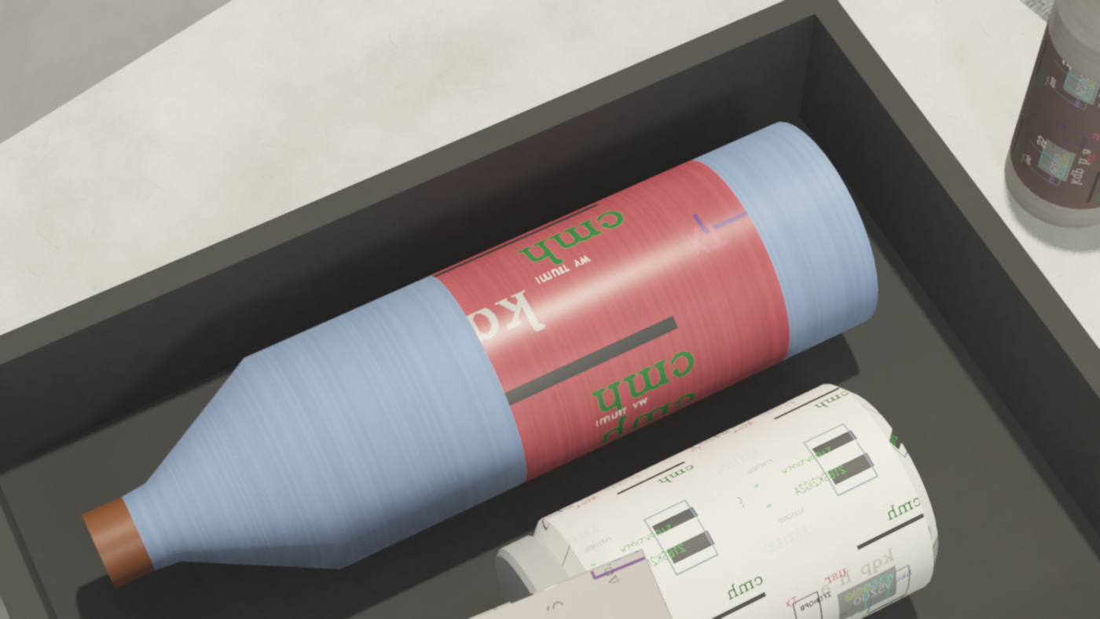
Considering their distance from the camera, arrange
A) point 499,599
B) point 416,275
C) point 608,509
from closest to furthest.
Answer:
point 608,509 < point 499,599 < point 416,275

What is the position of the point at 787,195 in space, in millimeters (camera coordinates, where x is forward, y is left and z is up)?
(818, -91, 43)

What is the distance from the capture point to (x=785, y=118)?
0.94m

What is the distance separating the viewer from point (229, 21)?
0.98 meters

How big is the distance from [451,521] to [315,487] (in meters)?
0.09

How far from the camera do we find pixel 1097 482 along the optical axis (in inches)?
32.35

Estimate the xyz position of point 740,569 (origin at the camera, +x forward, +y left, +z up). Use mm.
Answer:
(749, -67, -91)

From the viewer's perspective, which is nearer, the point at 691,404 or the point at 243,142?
the point at 691,404

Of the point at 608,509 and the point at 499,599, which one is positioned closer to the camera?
the point at 608,509

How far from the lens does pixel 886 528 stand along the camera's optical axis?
0.76 m

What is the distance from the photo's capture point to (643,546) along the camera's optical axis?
0.75m

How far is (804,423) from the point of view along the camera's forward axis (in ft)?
2.55

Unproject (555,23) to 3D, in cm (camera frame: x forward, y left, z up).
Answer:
(97.6, -0.3, 13.0)

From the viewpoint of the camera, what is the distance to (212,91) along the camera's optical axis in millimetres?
959

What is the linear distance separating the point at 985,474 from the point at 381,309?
0.826 ft

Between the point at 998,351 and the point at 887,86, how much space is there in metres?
0.12

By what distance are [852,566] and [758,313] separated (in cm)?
10.8

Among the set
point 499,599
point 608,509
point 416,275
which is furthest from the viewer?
point 416,275

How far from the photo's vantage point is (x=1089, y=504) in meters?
0.84

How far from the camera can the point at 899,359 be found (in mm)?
882

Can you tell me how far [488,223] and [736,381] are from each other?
0.420 feet

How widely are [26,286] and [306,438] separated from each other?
201 mm
